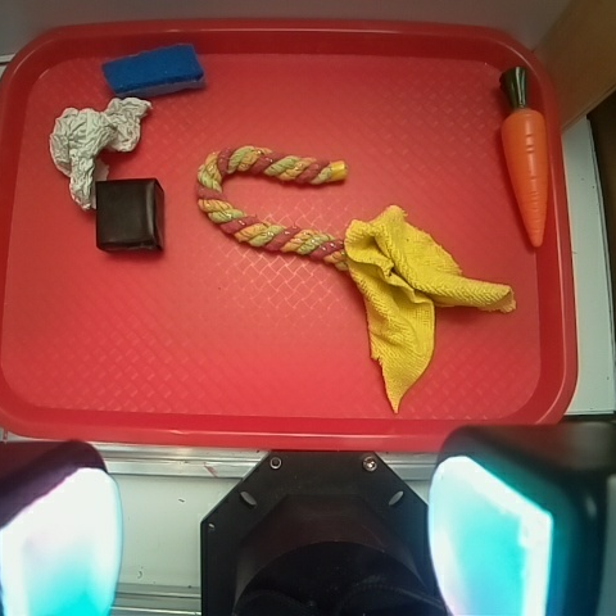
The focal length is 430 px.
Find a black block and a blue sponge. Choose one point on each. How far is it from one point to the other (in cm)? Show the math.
Black block: pixel (128, 213), depth ≈ 29.8 cm
Blue sponge: pixel (153, 71), depth ≈ 32.1 cm
Gap in the image plane ≈ 11.9 cm
Depth gap = 32.1 - 29.8 = 2.3 cm
Total distance = √(gap in the image plane² + depth gap²) = √(11.9² + 2.3²) = 12.1 cm
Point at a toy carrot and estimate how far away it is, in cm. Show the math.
Location: (528, 159)
Edges: (505, 158), (547, 155)
Span in the image = √((547 - 505)² + (158 - 155)²) = 42 px
Physical span ≈ 2.9 cm
Depth = focal length × physical span / span in the image = 430 × 2.9 / 42 = 29.7 cm
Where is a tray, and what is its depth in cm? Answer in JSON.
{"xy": [256, 348], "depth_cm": 31.4}
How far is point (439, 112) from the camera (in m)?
0.326
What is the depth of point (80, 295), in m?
0.319
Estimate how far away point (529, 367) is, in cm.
30.4
